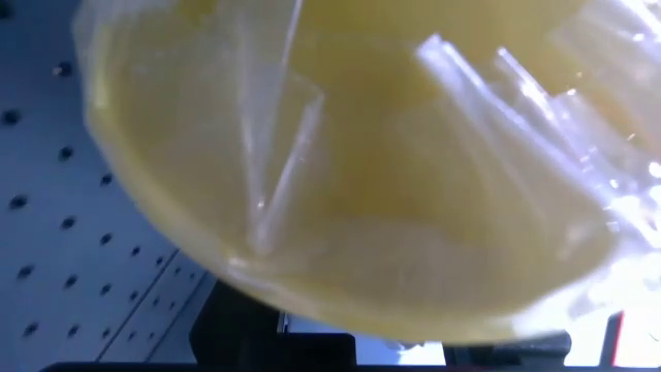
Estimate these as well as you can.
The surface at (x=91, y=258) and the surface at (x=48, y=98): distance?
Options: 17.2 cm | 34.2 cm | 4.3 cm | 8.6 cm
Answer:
8.6 cm
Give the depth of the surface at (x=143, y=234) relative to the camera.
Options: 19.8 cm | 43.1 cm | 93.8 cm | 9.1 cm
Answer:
19.8 cm
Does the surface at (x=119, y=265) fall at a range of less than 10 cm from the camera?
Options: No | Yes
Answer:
No
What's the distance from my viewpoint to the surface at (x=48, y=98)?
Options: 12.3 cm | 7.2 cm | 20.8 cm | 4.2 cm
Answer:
12.3 cm
